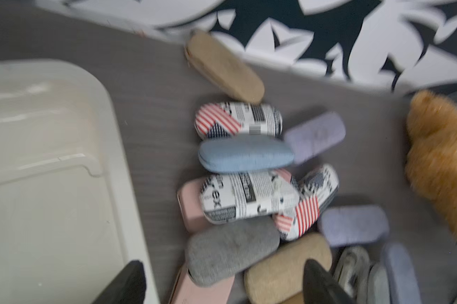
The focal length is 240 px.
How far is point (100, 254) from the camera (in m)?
0.303
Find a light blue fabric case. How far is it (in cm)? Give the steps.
Position in the image: (240, 153)
Opposite edges: (244, 135), (248, 171)
Size in the image = sqrt((248 - 244)^2 + (171 - 135)^2) = 36 px
True size ≈ 5.2 cm
Depth = focal length * true size / size in the image = 240 * 5.2 / 36 = 34.7 cm
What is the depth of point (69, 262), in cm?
28.9
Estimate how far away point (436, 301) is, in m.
0.493
